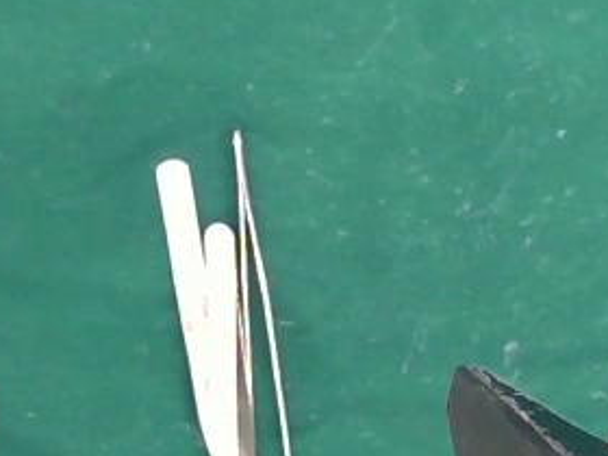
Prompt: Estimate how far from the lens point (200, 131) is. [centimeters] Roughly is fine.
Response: 25 cm

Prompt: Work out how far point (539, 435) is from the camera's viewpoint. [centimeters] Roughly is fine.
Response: 11 cm

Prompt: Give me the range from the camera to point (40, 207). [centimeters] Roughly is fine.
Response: 25 cm

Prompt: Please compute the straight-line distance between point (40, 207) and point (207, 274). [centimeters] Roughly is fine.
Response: 5 cm

